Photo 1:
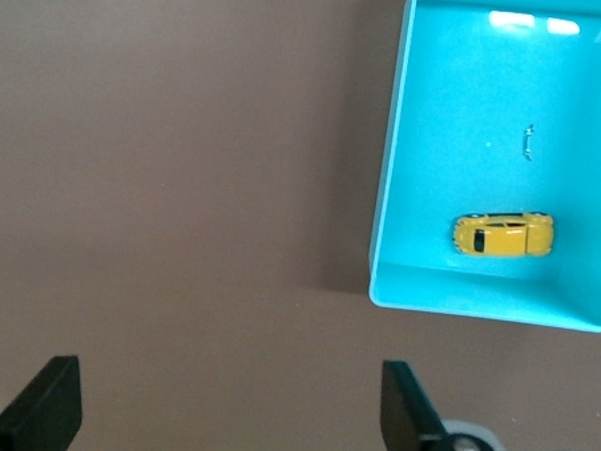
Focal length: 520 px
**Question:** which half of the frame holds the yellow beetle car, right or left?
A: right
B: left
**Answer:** A

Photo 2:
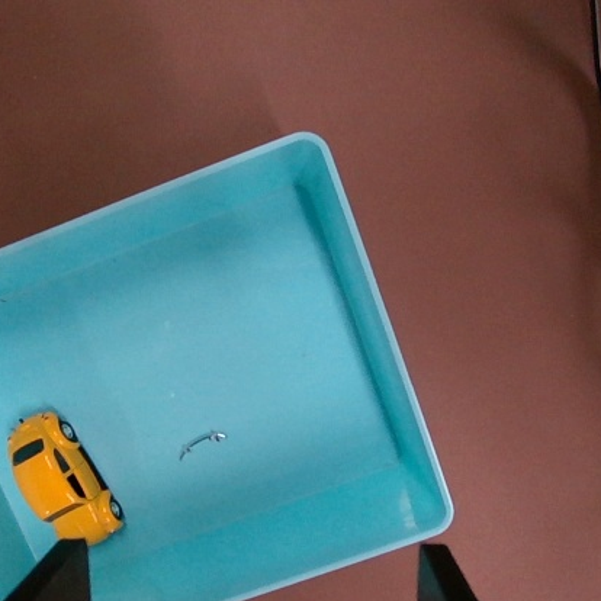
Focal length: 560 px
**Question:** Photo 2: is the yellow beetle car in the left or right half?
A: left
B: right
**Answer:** A

